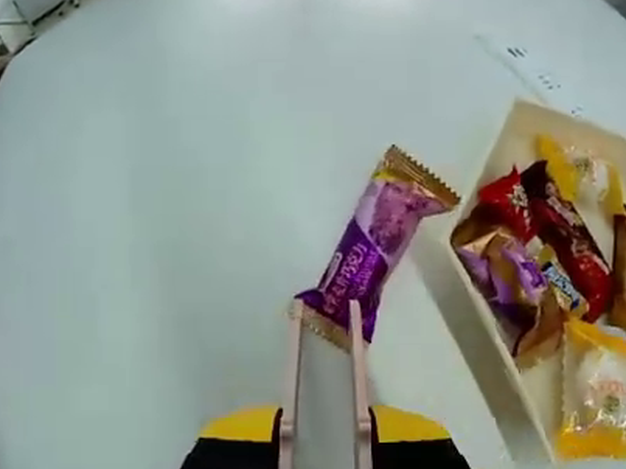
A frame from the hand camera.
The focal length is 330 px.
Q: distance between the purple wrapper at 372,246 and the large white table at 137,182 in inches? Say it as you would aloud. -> Six inches
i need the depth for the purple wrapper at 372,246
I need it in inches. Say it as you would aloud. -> Five inches
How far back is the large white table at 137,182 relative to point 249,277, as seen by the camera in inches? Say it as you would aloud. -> One inch
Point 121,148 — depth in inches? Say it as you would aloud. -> Eight inches
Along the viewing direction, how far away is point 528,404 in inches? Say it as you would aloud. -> Four inches
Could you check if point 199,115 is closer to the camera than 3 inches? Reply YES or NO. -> NO
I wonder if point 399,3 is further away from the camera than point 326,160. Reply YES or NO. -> YES
